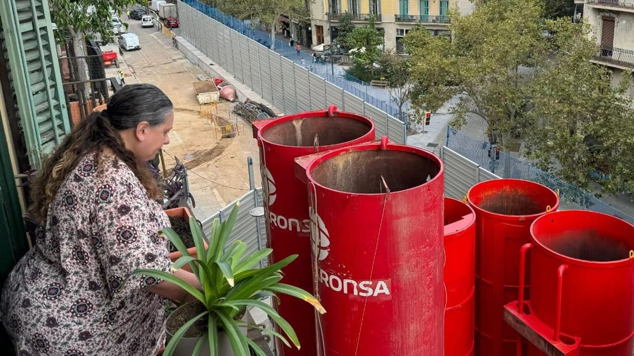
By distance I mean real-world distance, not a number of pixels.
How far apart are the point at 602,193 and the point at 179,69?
30.1 m

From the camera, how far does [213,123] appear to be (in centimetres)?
3206

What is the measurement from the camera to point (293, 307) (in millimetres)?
6969

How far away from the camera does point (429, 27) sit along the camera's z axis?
52.7m

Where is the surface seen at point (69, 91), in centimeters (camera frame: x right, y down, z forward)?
(-689, -240, 1822)

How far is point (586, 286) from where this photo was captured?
731 centimetres

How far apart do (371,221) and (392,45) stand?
51554 millimetres

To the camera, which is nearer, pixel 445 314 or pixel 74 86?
pixel 445 314

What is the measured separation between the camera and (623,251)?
7950 mm

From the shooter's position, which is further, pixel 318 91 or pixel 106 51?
pixel 106 51

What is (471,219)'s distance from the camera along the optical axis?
805cm

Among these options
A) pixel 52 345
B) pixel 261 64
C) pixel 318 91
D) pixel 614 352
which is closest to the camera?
pixel 52 345

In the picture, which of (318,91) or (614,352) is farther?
(318,91)

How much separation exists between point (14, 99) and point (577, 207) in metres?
12.3

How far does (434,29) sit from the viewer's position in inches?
2091

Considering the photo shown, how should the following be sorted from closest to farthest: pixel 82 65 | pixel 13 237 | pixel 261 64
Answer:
1. pixel 13 237
2. pixel 82 65
3. pixel 261 64

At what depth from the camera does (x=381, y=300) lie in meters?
5.12

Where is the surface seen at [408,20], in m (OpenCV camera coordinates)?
(7.44, -12.80, 53.37)

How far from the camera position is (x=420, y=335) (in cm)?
536

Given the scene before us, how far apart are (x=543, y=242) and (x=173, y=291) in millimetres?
5600

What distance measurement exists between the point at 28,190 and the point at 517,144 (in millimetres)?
27141

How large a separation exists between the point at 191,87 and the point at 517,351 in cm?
3264

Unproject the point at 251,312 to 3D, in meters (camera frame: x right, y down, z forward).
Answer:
(-0.95, 1.95, 9.51)
